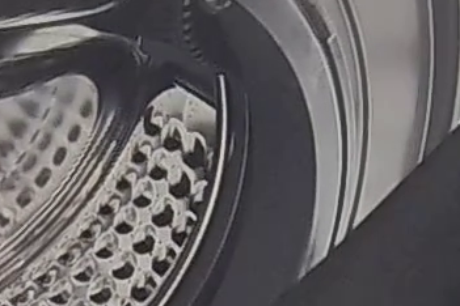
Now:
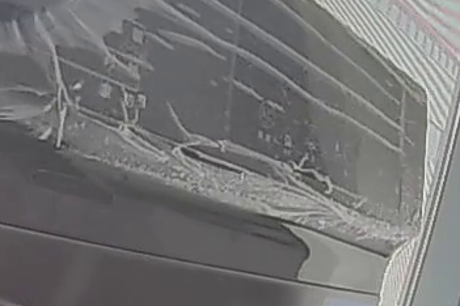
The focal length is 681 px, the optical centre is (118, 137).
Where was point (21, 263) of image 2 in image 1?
out of view
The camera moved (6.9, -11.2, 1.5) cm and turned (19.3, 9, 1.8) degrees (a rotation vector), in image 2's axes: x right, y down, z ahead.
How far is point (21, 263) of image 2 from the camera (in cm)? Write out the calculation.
In image 1: out of view, so can't triangulate
Estimated depth ≈ 20.5 cm
